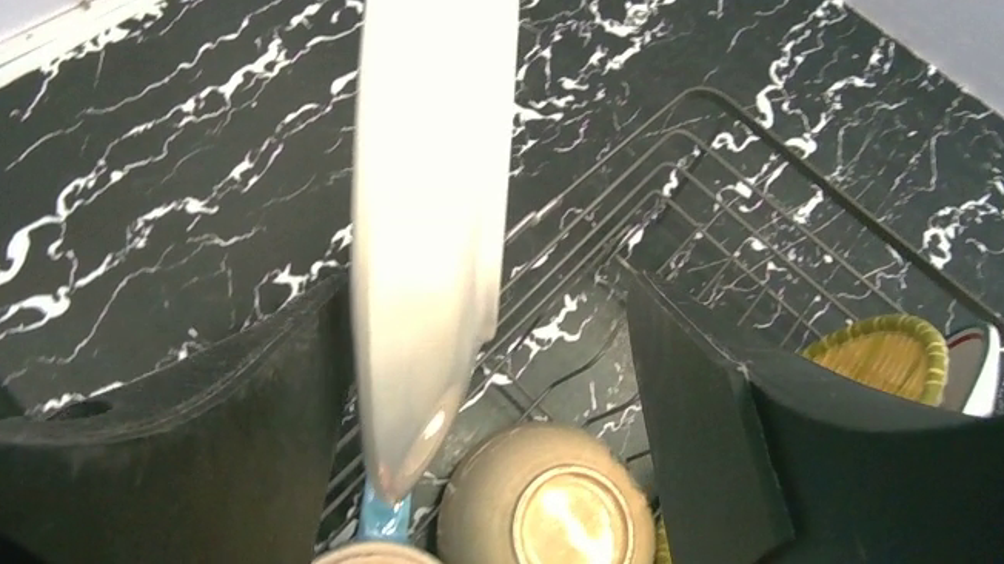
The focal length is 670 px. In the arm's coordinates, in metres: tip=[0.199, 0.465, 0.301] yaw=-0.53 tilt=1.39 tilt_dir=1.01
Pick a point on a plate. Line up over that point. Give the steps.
Plate: at (425, 210)
Where the gripper would land: (493, 286)
Gap right in the image ~ -0.016 m
Gap up in the image ~ -0.002 m
Image right, in the arm's axes = (cos(yaw), sin(yaw)) = (cos(-0.53), sin(-0.53)) = (0.863, -0.506)
Image up, in the arm's axes = (-sin(yaw), cos(yaw)) = (0.506, 0.863)
Move = gap right * image right + gap up * image up = -0.016 * (0.863, -0.506) + (-0.002) * (0.506, 0.863) = (-0.015, 0.006) m
Target = tip + move = (0.199, 0.465) + (-0.015, 0.006) = (0.184, 0.471) m
Distance to move = sqrt((-0.015)**2 + 0.006**2) = 0.016 m
Lined up already (within 0.02 m)? 0.016 < 0.02, so yes
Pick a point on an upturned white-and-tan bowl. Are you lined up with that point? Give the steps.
Upturned white-and-tan bowl: at (541, 503)
Where the gripper would land: (493, 286)
Gap right in the image ~ 0.048 m
Gap up in the image ~ -0.027 m
Image right, in the arm's axes = (cos(yaw), sin(yaw)) = (cos(-0.53), sin(-0.53)) = (0.863, -0.506)
Image up, in the arm's axes = (-sin(yaw), cos(yaw)) = (0.506, 0.863)
Move = gap right * image right + gap up * image up = 0.048 * (0.863, -0.506) + (-0.027) * (0.506, 0.863) = (0.028, -0.048) m
Target = tip + move = (0.199, 0.465) + (0.028, -0.048) = (0.227, 0.417) m
Distance to move = sqrt(0.028**2 + (-0.048)**2) = 0.056 m
Lined up (within 0.02 m)? 0.056 >= 0.02, so no
